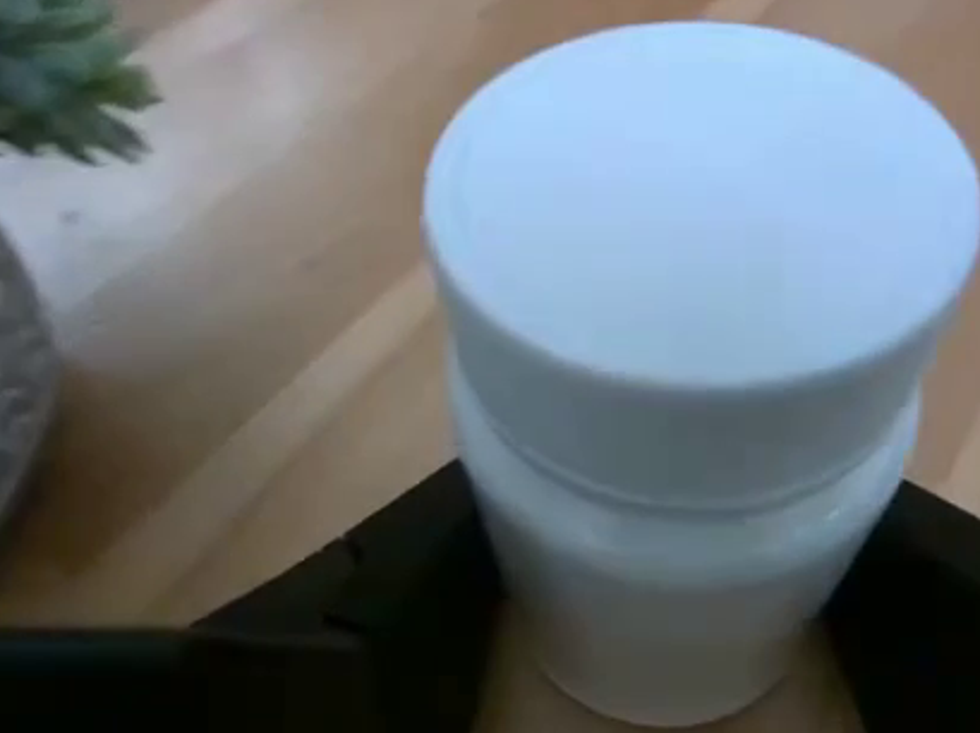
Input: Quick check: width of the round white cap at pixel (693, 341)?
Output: 3.4 centimeters
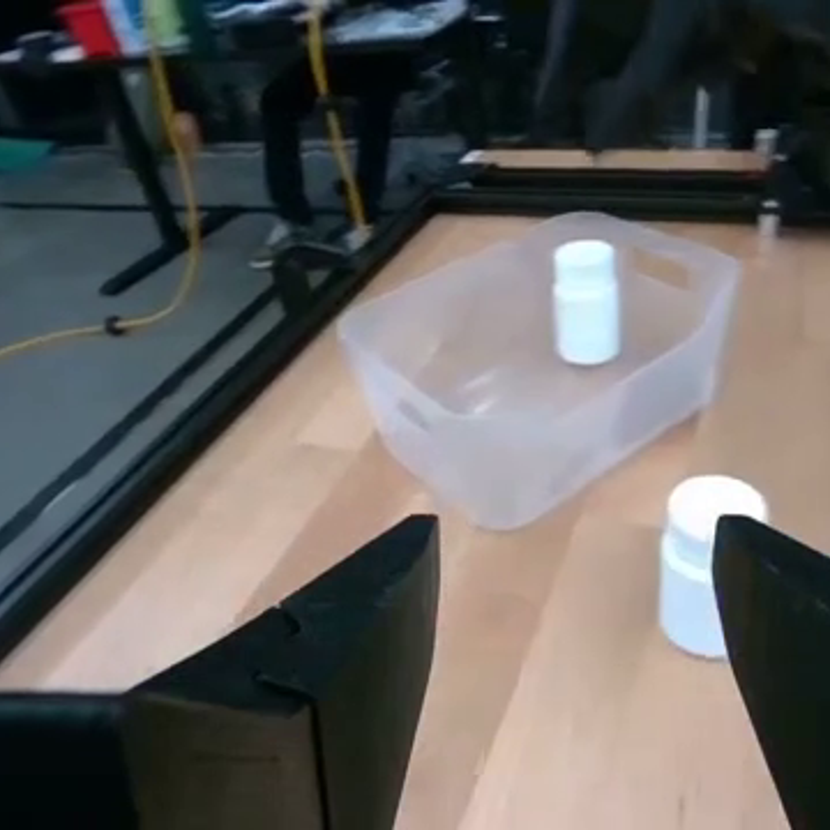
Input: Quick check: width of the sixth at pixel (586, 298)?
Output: 4.3 centimeters
